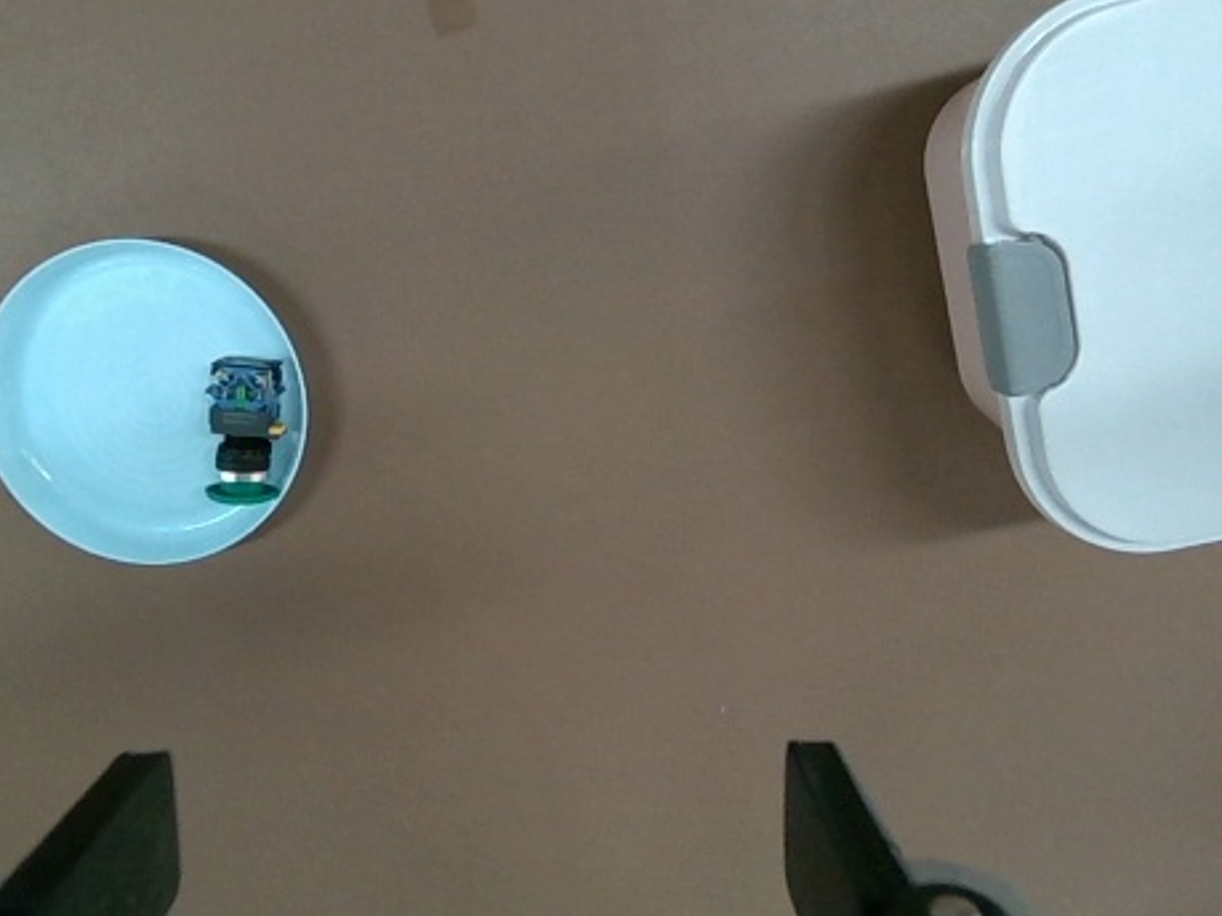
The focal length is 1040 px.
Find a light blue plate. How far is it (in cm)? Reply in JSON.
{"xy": [91, 392], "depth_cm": 57.9}
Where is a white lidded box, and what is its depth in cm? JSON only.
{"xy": [1186, 254], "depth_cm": 41.1}
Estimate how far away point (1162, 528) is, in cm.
43.3
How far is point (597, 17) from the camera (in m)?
0.543
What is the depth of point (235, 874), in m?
0.639
